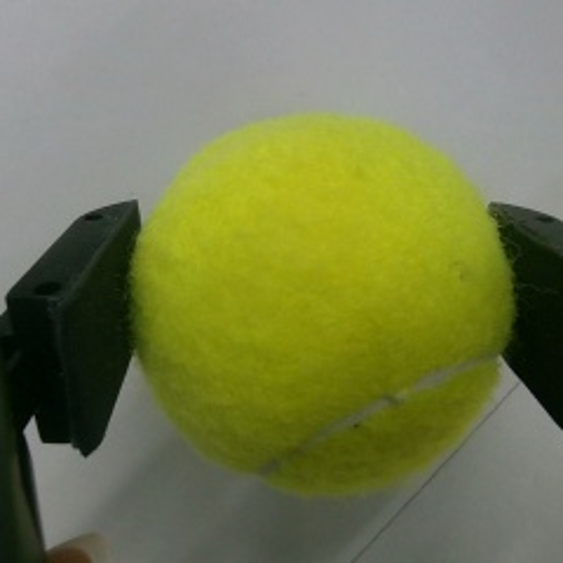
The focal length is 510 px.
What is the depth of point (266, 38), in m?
0.157
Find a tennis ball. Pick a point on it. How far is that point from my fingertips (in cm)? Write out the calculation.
Where the fingertips would meet: pixel (301, 259), depth ≈ 10.8 cm
Tennis ball: pixel (322, 294), depth ≈ 7.6 cm
Forward = object depth − fingertip depth = 7.6 − 10.8 = -3.2 cm
Right of the fingertips ≈ 0.2 cm
Down from the fingertips ≈ 0.7 cm
Straight-line distance = √(forward² + right² + down²) = √((-3.2)² + 0.2² + 0.7²) = 3.3 cm
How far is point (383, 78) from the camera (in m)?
0.154
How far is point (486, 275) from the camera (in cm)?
8.4
